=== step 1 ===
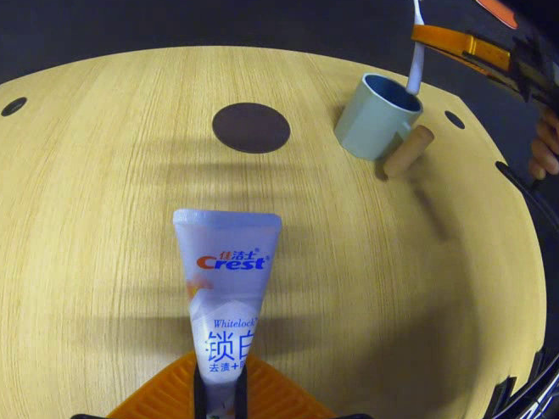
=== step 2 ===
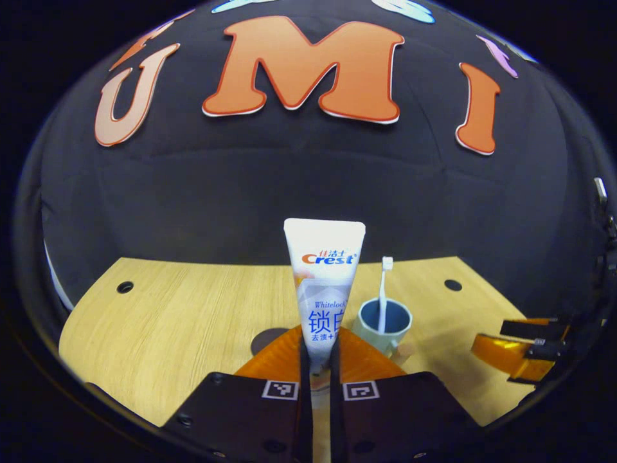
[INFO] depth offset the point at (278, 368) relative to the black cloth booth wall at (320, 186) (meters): -0.338
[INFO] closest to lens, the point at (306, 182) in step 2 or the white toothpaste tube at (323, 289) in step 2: white toothpaste tube at (323, 289) in step 2
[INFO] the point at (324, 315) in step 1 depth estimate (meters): 0.205
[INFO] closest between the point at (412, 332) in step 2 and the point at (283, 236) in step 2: point at (412, 332) in step 2
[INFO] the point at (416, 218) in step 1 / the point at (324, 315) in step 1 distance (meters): 0.163
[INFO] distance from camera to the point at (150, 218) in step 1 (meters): 0.211
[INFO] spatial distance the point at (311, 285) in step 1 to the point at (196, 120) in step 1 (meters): 0.223
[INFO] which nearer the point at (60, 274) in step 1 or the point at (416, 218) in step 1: point at (60, 274) in step 1
